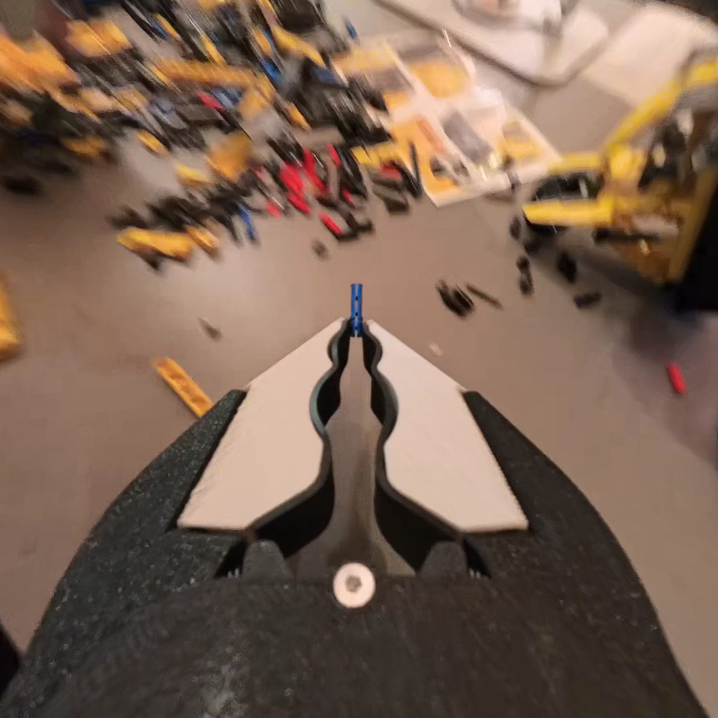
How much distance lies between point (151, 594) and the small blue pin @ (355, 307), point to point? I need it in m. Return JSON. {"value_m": 0.119}
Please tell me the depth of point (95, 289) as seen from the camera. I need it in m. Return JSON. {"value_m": 0.192}
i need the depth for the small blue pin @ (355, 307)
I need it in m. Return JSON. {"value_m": 0.154}
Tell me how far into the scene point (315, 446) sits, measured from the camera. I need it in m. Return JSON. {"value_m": 0.079}
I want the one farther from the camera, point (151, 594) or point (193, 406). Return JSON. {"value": "point (193, 406)"}
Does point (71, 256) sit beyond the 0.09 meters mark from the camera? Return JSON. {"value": true}
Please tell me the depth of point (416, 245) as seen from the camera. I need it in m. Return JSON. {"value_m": 0.229}
